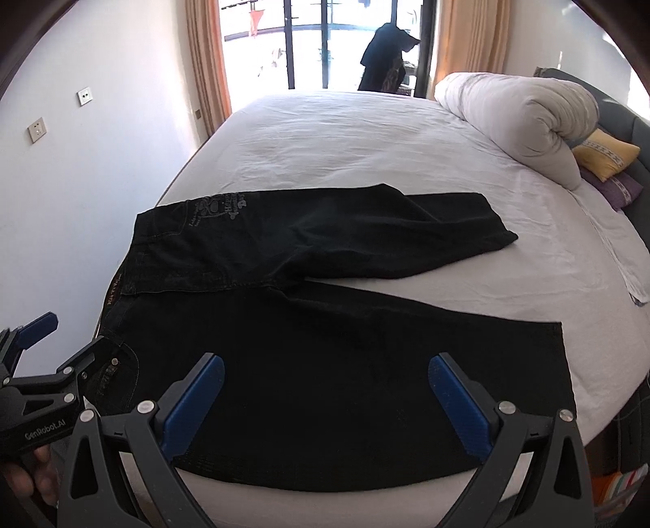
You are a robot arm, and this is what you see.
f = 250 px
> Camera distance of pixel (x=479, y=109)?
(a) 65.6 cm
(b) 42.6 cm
a
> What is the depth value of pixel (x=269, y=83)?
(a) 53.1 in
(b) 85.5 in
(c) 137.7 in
b
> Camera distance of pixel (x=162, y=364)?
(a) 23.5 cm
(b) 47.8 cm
a
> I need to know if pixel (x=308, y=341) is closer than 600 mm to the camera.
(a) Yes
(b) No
a
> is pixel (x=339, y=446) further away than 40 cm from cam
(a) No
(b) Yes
a
